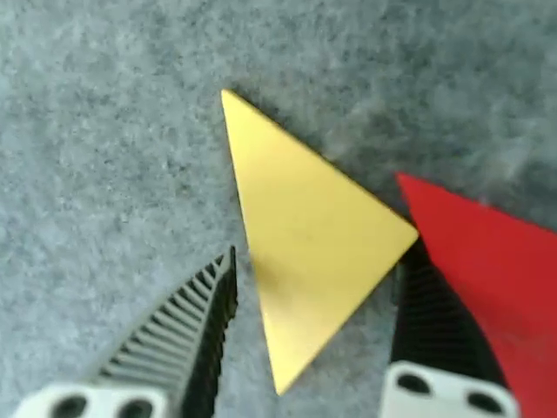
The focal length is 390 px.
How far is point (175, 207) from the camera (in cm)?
12.7
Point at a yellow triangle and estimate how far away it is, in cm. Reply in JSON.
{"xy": [305, 252], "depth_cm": 11.7}
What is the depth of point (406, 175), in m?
0.11
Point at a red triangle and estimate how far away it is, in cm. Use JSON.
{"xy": [495, 270], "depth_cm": 11.0}
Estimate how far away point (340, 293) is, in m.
0.12
